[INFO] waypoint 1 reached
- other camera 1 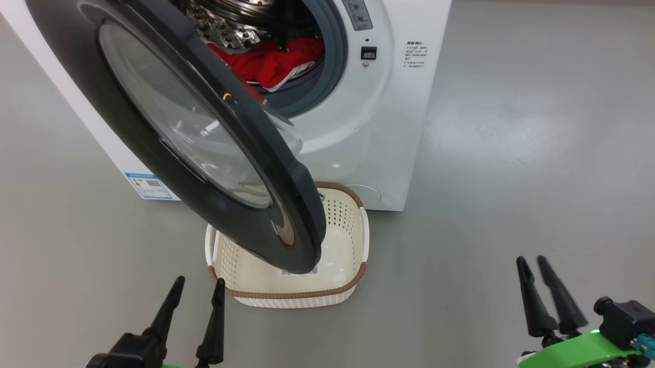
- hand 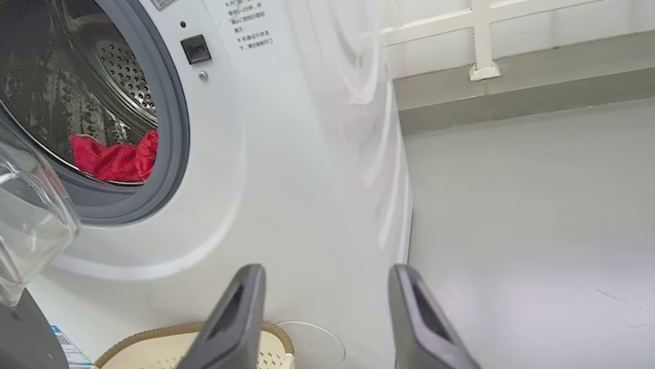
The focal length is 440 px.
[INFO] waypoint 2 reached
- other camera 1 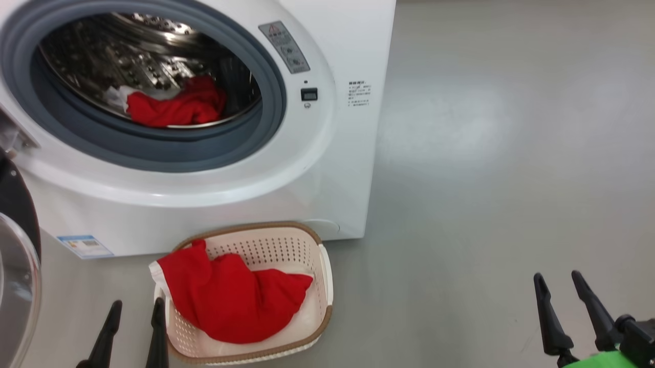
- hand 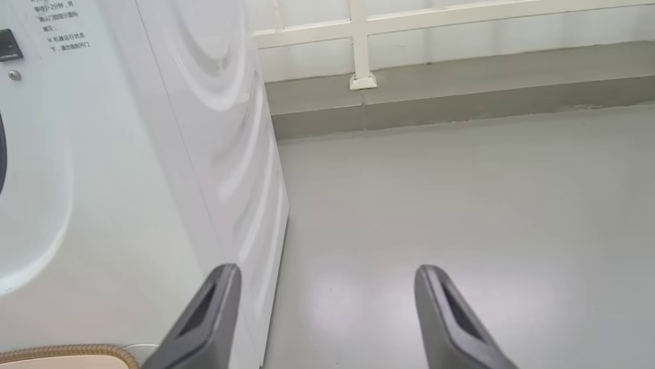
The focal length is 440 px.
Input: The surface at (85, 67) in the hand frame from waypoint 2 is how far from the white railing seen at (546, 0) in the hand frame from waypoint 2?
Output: 107.9cm
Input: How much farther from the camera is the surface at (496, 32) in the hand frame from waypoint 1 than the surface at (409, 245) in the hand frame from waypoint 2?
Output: 44.9cm
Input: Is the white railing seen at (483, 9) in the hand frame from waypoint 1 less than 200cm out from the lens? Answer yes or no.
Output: Yes
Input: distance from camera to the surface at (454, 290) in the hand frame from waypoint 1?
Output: 68.2cm
